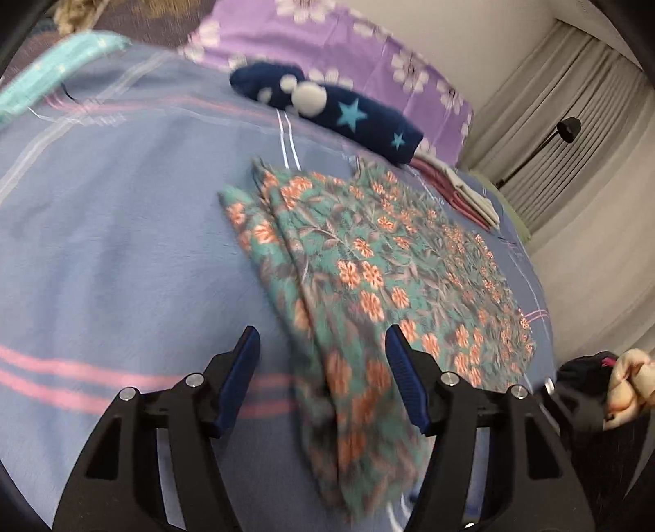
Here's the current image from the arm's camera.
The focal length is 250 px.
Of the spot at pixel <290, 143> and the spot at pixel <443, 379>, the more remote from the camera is the spot at pixel <290, 143>.
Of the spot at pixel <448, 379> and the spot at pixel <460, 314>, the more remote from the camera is the spot at pixel <460, 314>.
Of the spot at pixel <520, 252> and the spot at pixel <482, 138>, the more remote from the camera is the spot at pixel <482, 138>.
